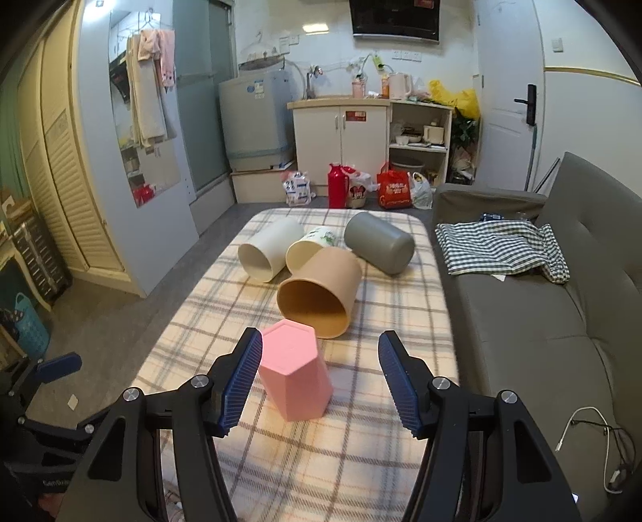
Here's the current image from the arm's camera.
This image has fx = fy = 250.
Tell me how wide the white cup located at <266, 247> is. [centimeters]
6.4
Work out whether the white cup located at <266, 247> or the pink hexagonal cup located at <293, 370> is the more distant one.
white cup
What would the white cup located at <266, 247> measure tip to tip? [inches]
4.6
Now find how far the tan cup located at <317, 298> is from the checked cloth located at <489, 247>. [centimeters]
70.3
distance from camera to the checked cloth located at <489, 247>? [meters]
0.710
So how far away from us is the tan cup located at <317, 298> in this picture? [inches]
13.4
